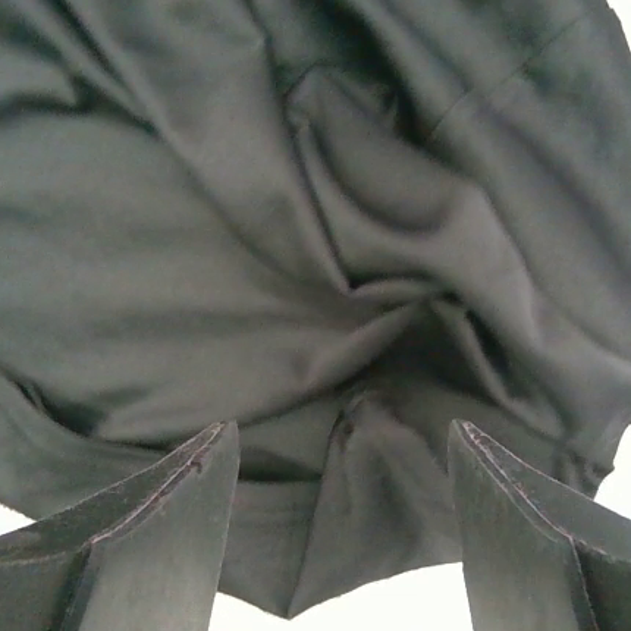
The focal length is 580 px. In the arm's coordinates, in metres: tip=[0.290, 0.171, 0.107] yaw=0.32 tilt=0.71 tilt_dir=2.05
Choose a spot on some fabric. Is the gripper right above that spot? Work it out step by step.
Fabric: pixel (68, 168)
Spot straight below the gripper: (374, 369)
Error right in the picture ~ -0.129 m
Error up in the picture ~ 0.082 m
Picture right, in the arm's axes = (cos(yaw), sin(yaw)) = (cos(0.32), sin(0.32)) = (0.949, 0.315)
Picture up, in the arm's axes = (-sin(yaw), cos(yaw)) = (-0.315, 0.949)
Move = error right * picture right + error up * picture up = -0.129 * (0.949, 0.315) + 0.082 * (-0.315, 0.949) = (-0.148, 0.037) m
Target = tip + move = (0.290, 0.171) + (-0.148, 0.037) = (0.142, 0.208) m
Distance to move = sqrt((-0.148)**2 + 0.037**2) = 0.153 m
Lined up (within 0.02 m)? 0.153 >= 0.02, so no
